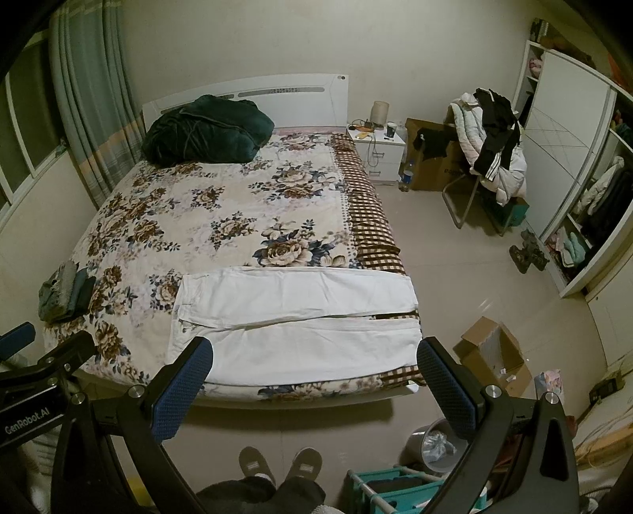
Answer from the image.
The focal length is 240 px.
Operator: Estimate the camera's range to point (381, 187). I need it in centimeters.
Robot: 196.2 cm
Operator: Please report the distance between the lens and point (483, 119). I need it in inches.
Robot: 45.8 in
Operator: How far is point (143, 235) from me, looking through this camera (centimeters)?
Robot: 93.0 cm
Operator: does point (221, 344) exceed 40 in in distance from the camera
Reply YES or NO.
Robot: NO
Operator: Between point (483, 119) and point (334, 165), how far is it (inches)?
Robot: 47.0 in
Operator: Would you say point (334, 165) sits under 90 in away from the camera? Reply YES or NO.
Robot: YES
